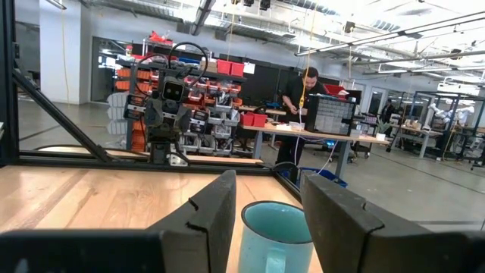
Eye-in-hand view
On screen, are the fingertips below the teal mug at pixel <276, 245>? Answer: no
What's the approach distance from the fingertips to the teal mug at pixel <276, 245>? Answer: 13.2 cm
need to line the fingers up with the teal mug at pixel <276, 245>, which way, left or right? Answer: right
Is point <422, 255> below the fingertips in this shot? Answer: yes
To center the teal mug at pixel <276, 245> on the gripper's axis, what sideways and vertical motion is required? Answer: 2.9 cm right / 16.6 cm down
